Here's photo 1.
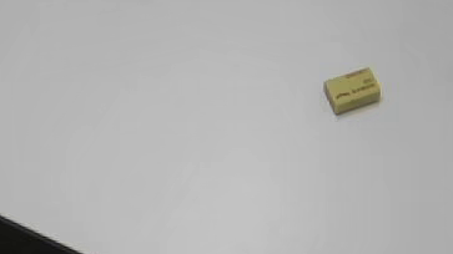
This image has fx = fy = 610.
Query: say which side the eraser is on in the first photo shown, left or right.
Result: right
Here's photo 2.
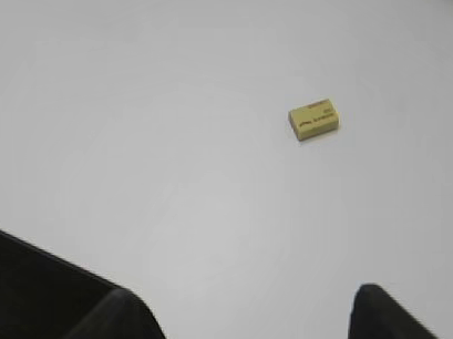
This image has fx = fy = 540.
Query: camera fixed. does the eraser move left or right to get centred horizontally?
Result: left
